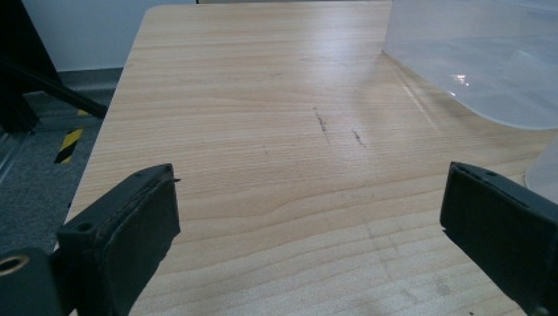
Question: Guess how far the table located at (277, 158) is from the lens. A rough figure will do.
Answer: Depth: 23 centimeters.

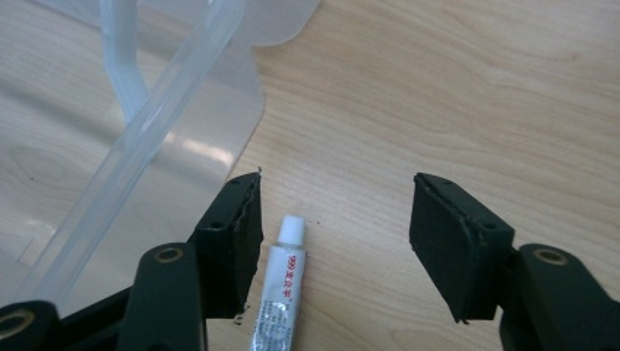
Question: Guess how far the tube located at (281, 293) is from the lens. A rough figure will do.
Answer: Depth: 17 centimeters.

